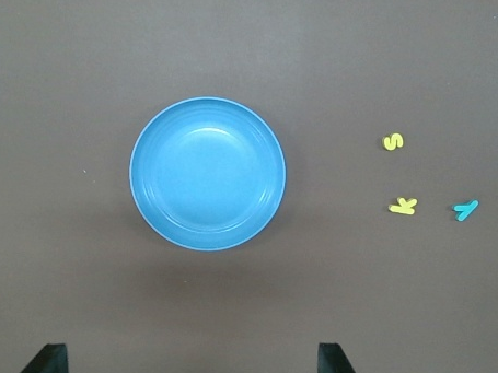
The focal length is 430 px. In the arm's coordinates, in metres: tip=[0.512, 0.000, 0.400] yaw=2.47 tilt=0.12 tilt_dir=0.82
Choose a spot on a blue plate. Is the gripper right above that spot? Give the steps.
Blue plate: at (207, 161)
Spot straight below the gripper: (215, 176)
Gap right in the picture ~ -0.011 m
Gap up in the picture ~ 0.020 m
Picture right, in the arm's axes = (cos(yaw), sin(yaw)) = (cos(2.47), sin(2.47)) = (-0.783, 0.622)
Picture up, in the arm's axes = (-sin(yaw), cos(yaw)) = (-0.622, -0.783)
Move = gap right * picture right + gap up * picture up = -0.011 * (-0.783, 0.622) + 0.020 * (-0.622, -0.783) = (-0.004, -0.023) m
New position = tip + move = (0.512, 0.000) + (-0.004, -0.023) = (0.508, -0.023) m
Distance to move = sqrt((-0.004)**2 + (-0.023)**2) = 0.023 m
Lined up (within 0.02 m)? 0.023 >= 0.02, so no
